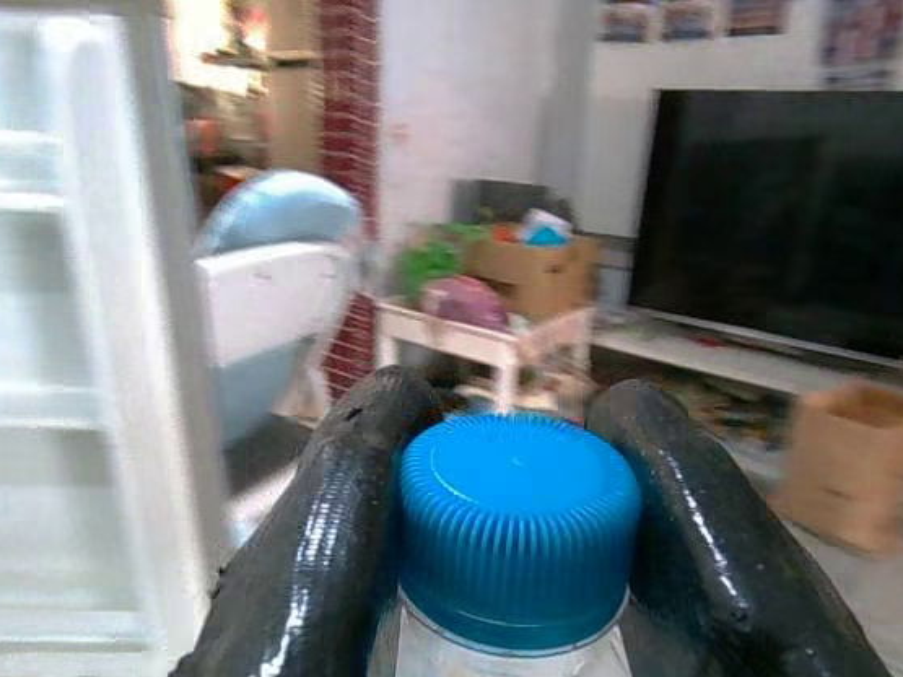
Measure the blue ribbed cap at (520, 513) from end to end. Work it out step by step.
Real size ≈ 2.9 cm
Opposite edges: (520, 415), (520, 650)
Apparent size = 650 - 415 = 235 px
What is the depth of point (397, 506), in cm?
7.3
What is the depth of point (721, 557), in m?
0.060
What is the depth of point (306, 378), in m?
1.148
